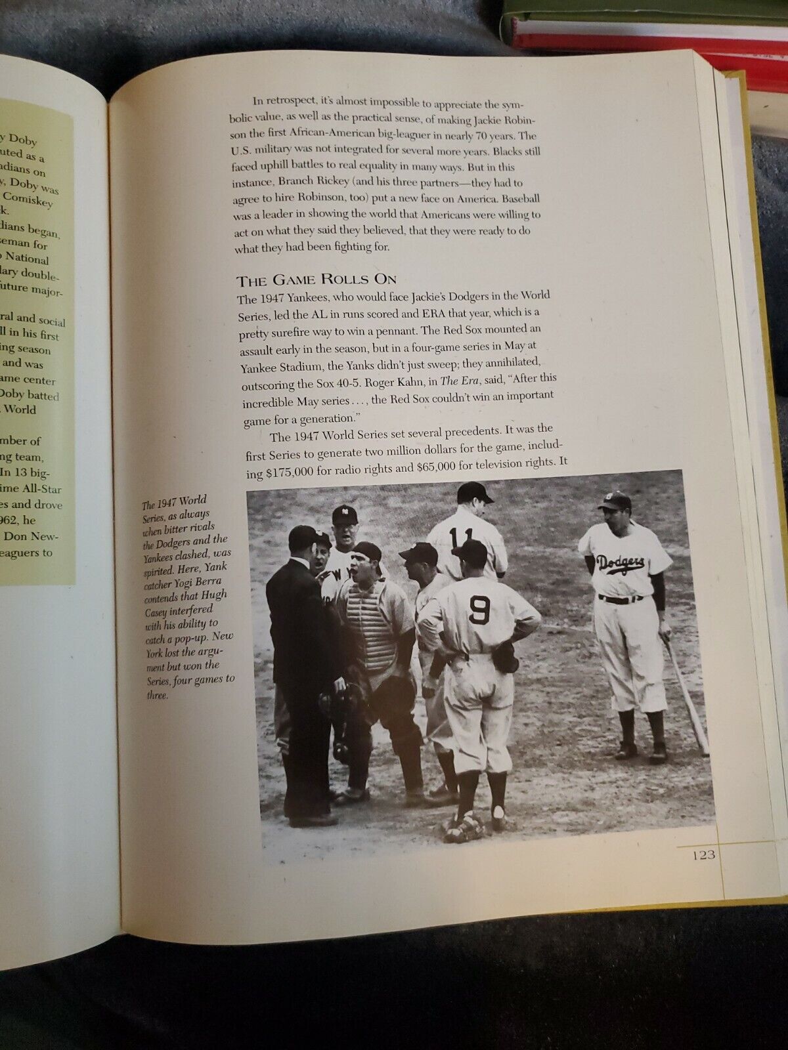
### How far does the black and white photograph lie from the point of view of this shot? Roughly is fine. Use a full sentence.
The range from the camera to the black and white photograph is 38 cm.

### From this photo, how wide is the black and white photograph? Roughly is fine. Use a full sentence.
Edge to edge, the black and white photograph spans 15 cm.

